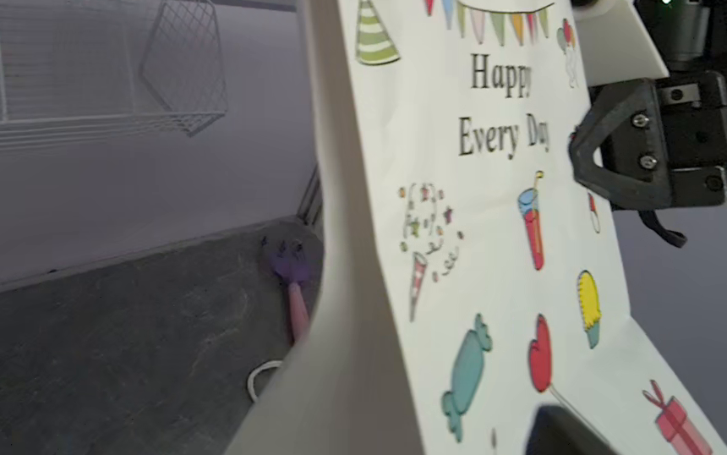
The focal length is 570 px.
Q1. By how much does the camera's distance to point (125, 378) exceed its distance to the bag located at (483, 189) in millimeters? Reply in plain English.
A1. With the bag located at (483, 189) set to zero depth, point (125, 378) sits at 410 mm.

Q2. By how much does the camera's distance to point (603, 10) exceed its distance to point (512, 64) in millimeters? Reply in plain English.
A2. With point (512, 64) set to zero depth, point (603, 10) sits at 78 mm.

Q3. By how much does the camera's distance to point (638, 110) exceed its distance to point (396, 187) in millimeters? Reply in plain English.
A3. With point (396, 187) set to zero depth, point (638, 110) sits at 153 mm.

Q4. By how much does the camera's distance to point (109, 151) exceed its distance to point (477, 428) in millimeters? Reply in plain English.
A4. With point (477, 428) set to zero depth, point (109, 151) sits at 465 mm.

